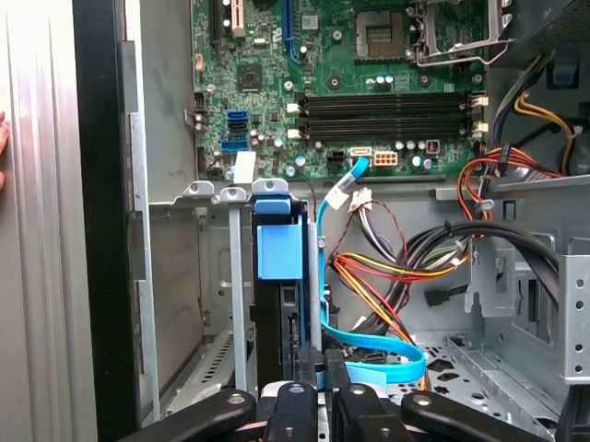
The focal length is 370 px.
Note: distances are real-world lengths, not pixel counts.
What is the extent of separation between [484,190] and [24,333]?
1.430ft

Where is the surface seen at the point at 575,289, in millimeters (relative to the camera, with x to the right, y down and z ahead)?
(128, 29, 165)

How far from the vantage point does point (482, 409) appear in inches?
8.55

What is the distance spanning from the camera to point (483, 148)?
0.957 feet

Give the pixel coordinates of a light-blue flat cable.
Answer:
(369, 345)

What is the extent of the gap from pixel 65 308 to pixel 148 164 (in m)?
0.21

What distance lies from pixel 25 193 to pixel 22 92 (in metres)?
0.09

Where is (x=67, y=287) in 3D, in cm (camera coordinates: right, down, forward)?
(-21.6, 5.9, 34.3)

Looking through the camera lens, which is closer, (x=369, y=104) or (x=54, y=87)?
(x=369, y=104)

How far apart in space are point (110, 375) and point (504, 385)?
0.25 m

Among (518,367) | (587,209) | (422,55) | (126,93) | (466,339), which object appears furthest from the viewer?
(466,339)

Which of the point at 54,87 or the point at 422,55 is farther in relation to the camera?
the point at 54,87

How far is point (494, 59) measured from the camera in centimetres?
27.8

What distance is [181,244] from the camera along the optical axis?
0.927ft

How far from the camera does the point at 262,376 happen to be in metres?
0.18

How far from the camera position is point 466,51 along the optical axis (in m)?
0.29

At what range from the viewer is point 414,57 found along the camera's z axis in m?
0.30

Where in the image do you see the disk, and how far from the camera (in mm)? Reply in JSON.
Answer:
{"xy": [277, 304], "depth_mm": 179}

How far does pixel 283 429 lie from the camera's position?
92 mm
